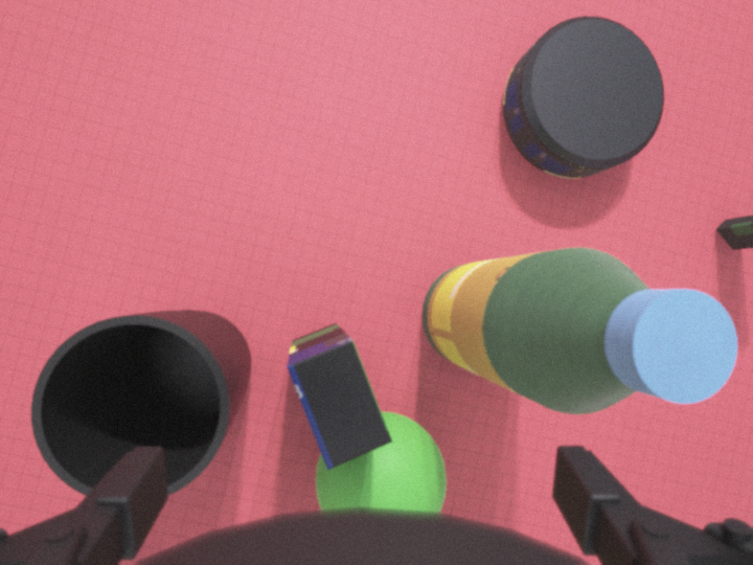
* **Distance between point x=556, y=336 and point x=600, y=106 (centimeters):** 18.0 centimetres
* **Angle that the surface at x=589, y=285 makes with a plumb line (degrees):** 26°
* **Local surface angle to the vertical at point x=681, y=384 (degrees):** 90°
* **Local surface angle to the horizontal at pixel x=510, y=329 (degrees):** 64°
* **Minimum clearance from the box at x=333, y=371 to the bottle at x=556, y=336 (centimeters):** 4.6 centimetres
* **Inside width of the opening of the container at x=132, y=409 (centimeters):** 5.9 centimetres
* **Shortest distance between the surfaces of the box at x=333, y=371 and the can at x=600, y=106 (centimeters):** 14.8 centimetres
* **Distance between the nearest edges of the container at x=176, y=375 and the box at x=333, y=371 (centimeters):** 2.1 centimetres
